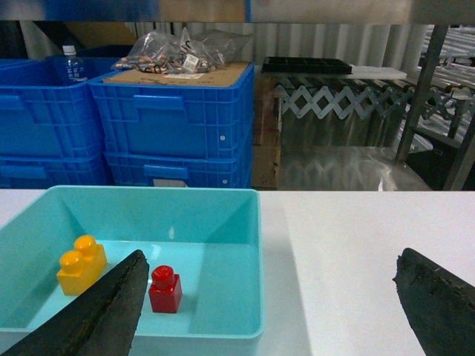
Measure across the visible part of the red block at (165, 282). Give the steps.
Actual span ≈ 6.0 cm
Endpoints: (165, 265), (165, 312)
Span in the image = 312 − 265 = 47 px
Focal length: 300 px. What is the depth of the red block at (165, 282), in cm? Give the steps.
Distance from the camera = focal length × actual span / span in the image = 300 × 6.0 / 47 = 38.3 cm
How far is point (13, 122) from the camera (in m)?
0.626
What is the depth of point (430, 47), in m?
1.149
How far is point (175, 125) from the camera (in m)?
0.637
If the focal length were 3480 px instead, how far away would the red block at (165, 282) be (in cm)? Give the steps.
Distance from the camera = focal length × actual span / span in the image = 3480 × 6.0 / 47 = 444.3 cm
